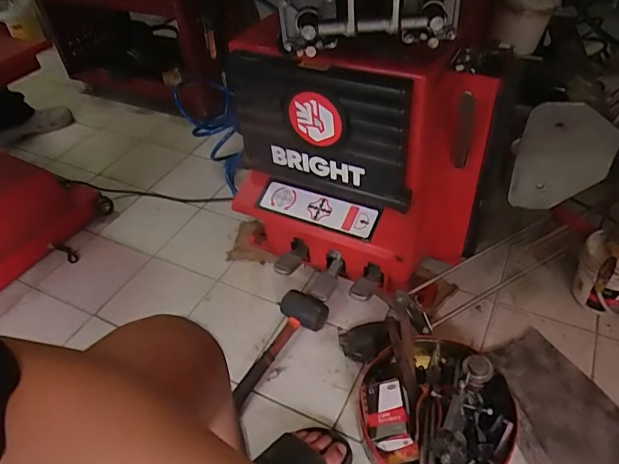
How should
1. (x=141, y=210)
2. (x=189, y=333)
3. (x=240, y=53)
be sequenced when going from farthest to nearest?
(x=141, y=210) > (x=240, y=53) > (x=189, y=333)

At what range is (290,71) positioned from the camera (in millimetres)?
765

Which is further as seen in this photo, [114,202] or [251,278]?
[114,202]

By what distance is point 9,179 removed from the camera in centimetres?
128.2

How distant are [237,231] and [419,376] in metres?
0.598

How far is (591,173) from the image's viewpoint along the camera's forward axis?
0.871 meters

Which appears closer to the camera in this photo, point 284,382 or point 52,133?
point 284,382

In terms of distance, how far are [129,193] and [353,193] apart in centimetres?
77.8

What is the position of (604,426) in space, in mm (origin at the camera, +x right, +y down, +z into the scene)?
(510, 336, 795)

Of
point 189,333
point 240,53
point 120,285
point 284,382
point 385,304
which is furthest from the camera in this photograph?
point 120,285

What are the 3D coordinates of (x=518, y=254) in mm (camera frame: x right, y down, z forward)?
(458, 50, 1014)

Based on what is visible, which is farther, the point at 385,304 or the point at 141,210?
the point at 141,210

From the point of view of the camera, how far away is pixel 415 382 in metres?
0.806

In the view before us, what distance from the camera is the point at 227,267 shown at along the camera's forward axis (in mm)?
1128

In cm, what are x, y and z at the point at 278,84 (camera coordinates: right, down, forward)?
(-5.4, -26.2, 83.0)

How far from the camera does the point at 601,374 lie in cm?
86.6

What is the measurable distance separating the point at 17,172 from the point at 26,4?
1268 mm

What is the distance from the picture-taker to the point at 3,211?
4.294 ft

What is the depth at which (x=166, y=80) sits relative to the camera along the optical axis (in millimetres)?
1616

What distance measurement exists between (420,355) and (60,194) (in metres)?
1.022

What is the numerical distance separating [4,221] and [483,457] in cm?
131.5

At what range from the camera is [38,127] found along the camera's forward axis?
5.559 ft

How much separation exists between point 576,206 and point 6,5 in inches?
102.41
